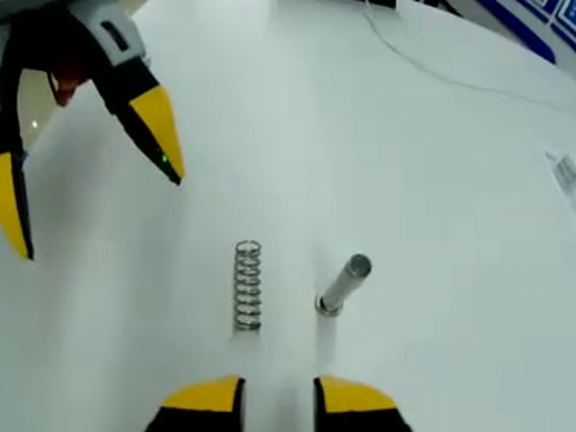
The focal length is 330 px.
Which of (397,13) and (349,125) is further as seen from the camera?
(397,13)

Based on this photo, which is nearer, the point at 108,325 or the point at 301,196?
the point at 108,325

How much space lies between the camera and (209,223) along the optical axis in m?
0.210

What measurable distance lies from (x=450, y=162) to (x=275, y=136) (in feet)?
0.550

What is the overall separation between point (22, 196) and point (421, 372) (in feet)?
0.773

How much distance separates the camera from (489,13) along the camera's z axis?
7.799 ft

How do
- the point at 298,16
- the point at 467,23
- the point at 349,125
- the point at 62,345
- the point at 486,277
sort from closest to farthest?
the point at 62,345, the point at 486,277, the point at 349,125, the point at 298,16, the point at 467,23

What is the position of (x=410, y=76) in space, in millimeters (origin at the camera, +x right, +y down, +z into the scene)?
(154, -176, 358)

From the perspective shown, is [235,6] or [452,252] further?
[235,6]

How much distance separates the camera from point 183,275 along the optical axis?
0.188 m

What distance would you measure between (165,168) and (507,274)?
0.262m

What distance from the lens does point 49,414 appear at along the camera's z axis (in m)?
0.124

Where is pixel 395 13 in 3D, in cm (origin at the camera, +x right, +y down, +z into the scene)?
(20.4, -38.3, 49.8)

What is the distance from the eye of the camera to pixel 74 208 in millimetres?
201

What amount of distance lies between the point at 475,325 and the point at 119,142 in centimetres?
31.1

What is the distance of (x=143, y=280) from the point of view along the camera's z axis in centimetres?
18.2

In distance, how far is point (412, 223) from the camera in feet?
0.762

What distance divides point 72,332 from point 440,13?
0.831m

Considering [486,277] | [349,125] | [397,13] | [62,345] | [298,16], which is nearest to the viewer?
[62,345]

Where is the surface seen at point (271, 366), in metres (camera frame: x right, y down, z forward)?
(-0.009, 0.084, 0.166)

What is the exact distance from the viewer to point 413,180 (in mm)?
257

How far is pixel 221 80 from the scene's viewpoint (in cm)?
29.8

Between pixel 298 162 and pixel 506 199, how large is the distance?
0.209 m
